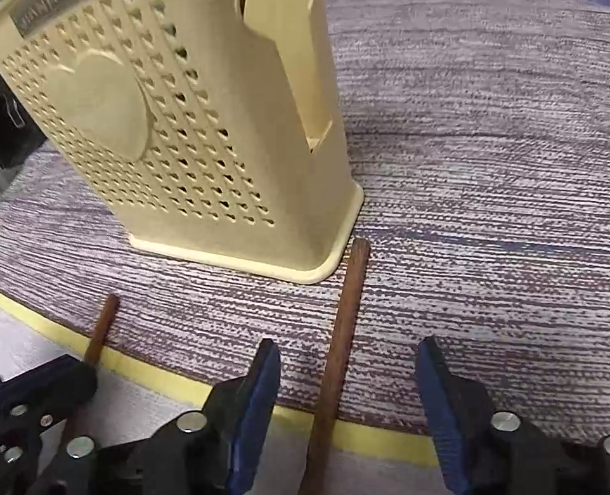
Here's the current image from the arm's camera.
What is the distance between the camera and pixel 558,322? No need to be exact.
About 13 cm.
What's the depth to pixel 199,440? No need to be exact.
About 8 cm.
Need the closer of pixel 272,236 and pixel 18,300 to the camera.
Pixel 272,236.
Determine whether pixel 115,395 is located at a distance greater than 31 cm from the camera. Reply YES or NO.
NO.
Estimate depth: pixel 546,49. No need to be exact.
About 24 cm.
